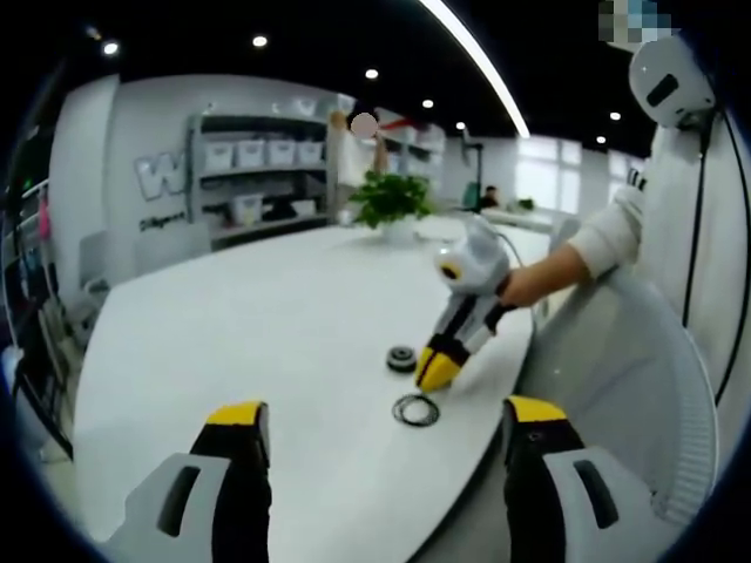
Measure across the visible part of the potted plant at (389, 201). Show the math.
Actual size ≈ 27.1 cm
Edge pixels: (362, 186), (421, 218)
Apparent size = √((421 − 362)² + (218 − 186)²) = 67 px
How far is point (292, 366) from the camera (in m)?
0.33
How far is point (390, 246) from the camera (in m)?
0.99
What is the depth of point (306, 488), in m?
0.16
